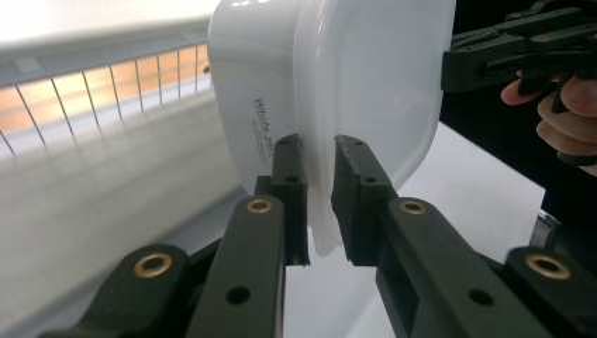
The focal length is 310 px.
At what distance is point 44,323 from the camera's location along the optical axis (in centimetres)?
22.3

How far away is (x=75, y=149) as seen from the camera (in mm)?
307

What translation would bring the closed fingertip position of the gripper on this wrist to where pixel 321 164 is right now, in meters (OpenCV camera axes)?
(0.000, -0.004, 0.017)

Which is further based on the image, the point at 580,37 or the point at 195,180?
the point at 195,180

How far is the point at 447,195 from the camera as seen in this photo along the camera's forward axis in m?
0.431

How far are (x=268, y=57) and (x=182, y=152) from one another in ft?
0.778

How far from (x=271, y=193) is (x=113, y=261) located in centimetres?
22.9

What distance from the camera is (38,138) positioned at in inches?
12.40

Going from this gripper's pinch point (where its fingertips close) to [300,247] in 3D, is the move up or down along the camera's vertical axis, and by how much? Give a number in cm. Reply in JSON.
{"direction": "down", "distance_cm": 2.0}

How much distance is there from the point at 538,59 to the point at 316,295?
24.6cm

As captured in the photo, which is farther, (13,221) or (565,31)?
(13,221)

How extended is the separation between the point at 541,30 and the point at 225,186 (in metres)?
0.284

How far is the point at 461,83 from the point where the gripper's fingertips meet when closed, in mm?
112

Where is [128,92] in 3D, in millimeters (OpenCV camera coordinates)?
(-220, -100, 394)

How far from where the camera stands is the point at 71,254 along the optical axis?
245mm

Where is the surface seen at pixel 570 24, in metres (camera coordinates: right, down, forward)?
(0.160, -0.085, 0.179)

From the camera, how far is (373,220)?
3.38 inches

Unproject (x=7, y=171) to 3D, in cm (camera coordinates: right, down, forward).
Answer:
(-26.3, 0.2, 27.5)

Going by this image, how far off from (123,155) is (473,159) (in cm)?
50.9

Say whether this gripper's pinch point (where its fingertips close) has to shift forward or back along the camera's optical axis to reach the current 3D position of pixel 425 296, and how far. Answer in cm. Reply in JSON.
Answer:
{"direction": "back", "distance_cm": 5.6}

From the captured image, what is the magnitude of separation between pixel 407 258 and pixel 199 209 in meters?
0.269

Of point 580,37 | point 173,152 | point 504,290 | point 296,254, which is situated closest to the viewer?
point 504,290

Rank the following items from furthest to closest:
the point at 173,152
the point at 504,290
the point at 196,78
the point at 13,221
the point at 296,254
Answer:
the point at 196,78 → the point at 173,152 → the point at 13,221 → the point at 296,254 → the point at 504,290

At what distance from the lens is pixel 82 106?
36.4 centimetres

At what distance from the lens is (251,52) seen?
0.463ft

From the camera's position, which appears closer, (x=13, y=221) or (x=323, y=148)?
(x=323, y=148)

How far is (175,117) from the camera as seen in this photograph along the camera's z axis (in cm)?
37.2
